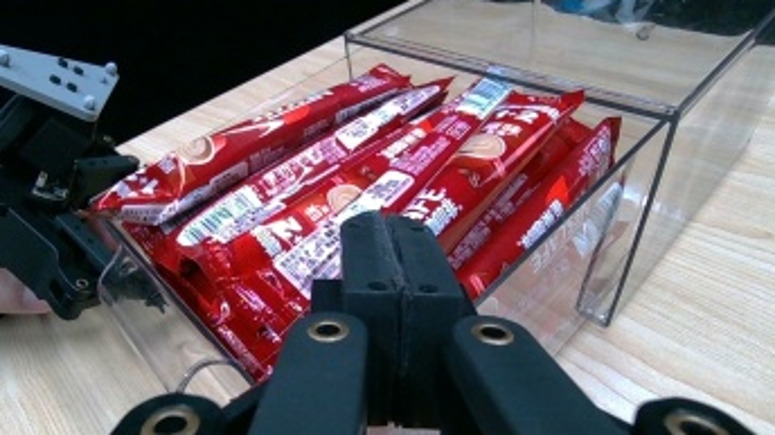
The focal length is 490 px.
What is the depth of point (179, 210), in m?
0.178
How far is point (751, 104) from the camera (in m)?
0.248
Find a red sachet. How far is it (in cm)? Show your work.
Position in the image: (197, 170)
Opposite edges: (239, 124), (263, 168)
Size in pixels = sqrt((263 - 239)^2 + (168 - 124)^2) = 50 px
Actual size ≈ 1.9 cm
Distance = focal length * actual size / size in pixels = 490 * 1.9 / 50 = 18.6 cm
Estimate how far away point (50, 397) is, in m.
0.244
